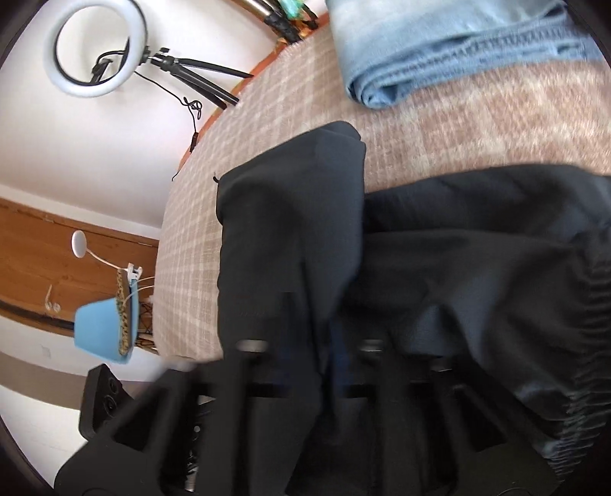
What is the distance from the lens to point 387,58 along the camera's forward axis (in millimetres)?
106

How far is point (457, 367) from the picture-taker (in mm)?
64

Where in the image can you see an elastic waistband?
(588, 305)

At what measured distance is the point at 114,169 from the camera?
0.728 meters

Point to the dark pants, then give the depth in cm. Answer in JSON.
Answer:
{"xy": [439, 248], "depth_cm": 10.4}

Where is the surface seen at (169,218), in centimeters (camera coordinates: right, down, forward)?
(-37.3, -6.1, 56.7)

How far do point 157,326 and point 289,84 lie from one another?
621mm

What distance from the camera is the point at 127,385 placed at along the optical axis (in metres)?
1.226

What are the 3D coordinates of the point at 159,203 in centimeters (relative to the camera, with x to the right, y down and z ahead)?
(-83.0, -20.8, 113.8)

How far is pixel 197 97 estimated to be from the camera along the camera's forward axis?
0.450m

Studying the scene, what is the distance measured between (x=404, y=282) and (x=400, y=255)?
0.014m

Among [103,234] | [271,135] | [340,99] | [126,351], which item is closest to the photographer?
[340,99]

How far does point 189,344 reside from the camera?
11.93 inches

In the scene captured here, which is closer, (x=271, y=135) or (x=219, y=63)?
(x=271, y=135)

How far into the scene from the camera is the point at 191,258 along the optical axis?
34.2 cm

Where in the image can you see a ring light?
(96,50)

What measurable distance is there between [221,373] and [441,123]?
16.4 cm

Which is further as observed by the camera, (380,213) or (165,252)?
(165,252)

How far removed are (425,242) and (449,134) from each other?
0.066 meters

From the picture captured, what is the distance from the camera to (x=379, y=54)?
0.357 ft
